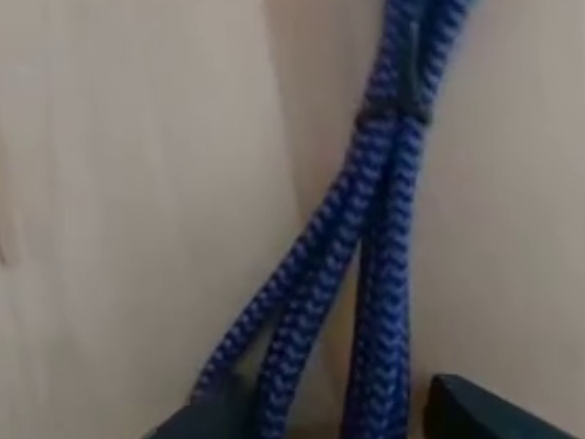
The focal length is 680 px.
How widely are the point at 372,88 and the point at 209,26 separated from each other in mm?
26

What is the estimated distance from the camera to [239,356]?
0.10 metres

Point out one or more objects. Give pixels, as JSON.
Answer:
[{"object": "thin purple braided cable", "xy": [358, 281]}]

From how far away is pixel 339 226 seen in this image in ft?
0.31

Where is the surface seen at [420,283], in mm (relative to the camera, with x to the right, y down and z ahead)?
(19, 10, 101)

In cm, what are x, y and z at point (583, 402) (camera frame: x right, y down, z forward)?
(4.4, 2.8, 10.0)

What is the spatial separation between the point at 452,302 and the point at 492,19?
0.04 m

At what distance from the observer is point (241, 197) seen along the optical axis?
0.332ft

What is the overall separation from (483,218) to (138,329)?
5.4 centimetres

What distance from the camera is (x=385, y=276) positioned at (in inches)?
3.72

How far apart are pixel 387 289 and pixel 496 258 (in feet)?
0.06

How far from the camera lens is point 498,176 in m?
0.10

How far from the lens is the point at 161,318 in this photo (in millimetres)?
100

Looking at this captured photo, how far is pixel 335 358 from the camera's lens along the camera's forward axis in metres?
0.10

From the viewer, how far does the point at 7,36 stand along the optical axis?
4.01 inches
